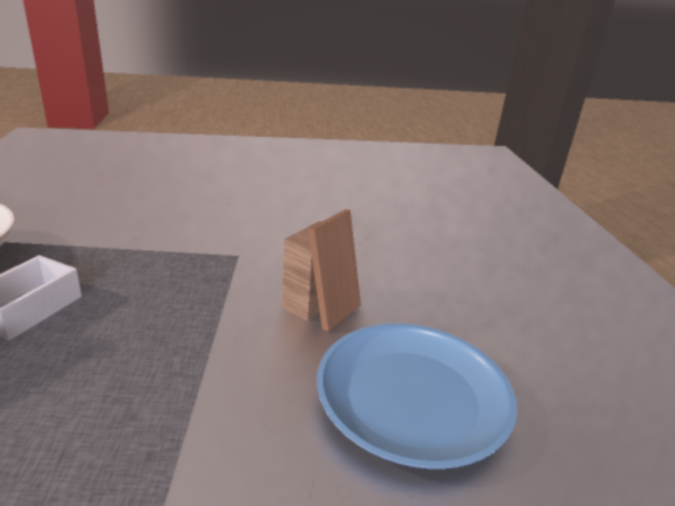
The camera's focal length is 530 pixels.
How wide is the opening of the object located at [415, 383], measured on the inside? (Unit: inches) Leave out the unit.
5.8
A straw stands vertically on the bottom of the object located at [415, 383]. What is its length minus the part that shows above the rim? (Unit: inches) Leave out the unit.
0.5
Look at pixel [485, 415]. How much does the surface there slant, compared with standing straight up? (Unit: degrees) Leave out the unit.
71
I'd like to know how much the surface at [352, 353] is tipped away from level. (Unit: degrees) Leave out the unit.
25
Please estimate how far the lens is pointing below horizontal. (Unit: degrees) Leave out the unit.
29
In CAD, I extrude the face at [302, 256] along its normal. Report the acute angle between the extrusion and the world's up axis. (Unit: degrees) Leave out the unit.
89
